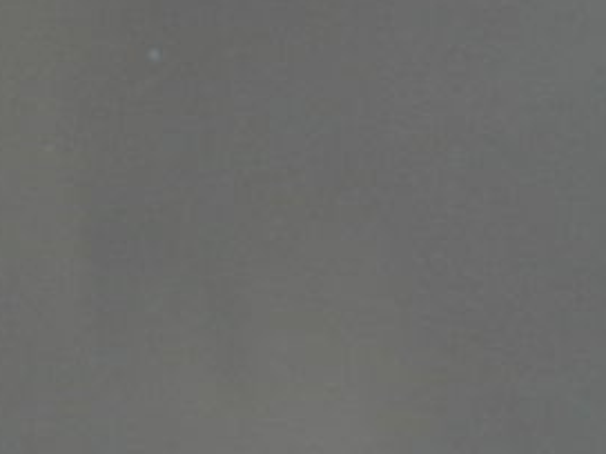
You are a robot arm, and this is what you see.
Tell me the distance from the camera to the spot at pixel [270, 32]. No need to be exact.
309 mm
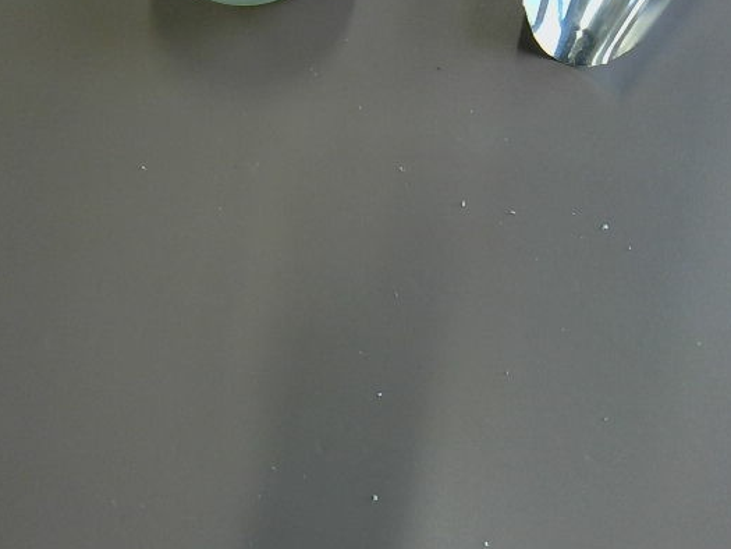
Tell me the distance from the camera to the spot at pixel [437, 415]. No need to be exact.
370 mm
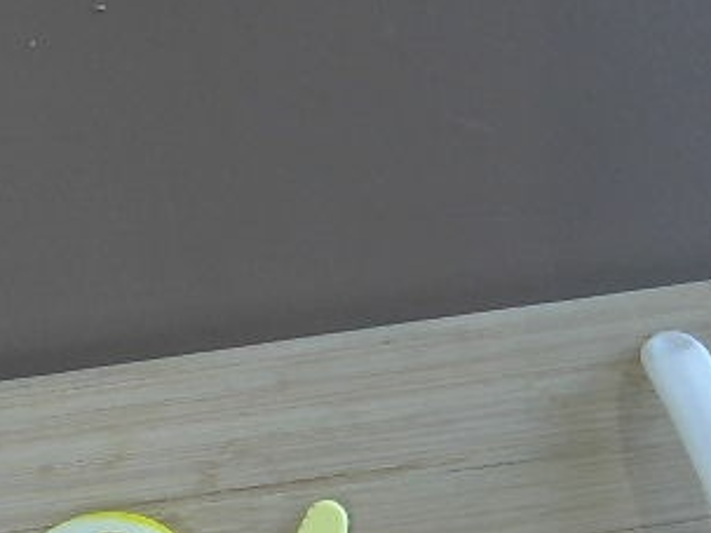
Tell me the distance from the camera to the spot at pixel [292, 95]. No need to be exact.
318 mm
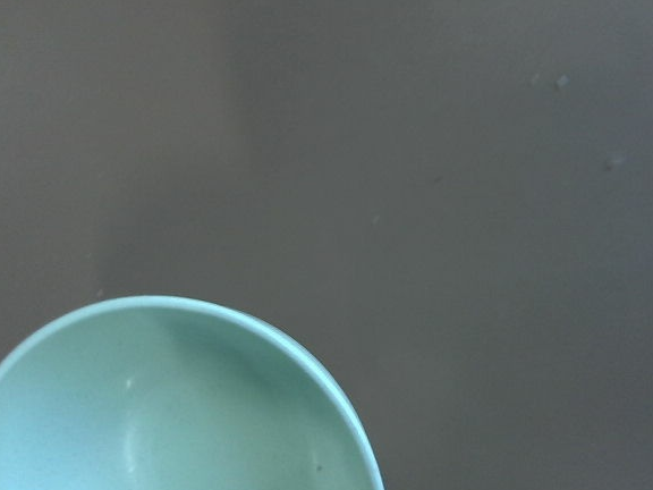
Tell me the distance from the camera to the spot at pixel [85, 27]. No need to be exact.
292 mm
